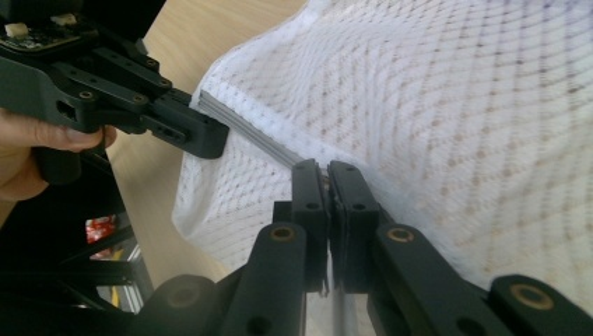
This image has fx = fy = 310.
So how far away from us is the spot at pixel (532, 193) in this picture (millimeters)?
Answer:
~102 millimeters.
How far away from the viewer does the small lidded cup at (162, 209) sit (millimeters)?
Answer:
I can't find the small lidded cup in this picture.
Which is closer to where the photo was taken from, the spot at pixel (77, 206) or the spot at pixel (319, 25)?
Answer:
The spot at pixel (319, 25).
Point to the grey zipper, then give the depth in millimeters.
Answer:
(245, 129), 132 millimeters
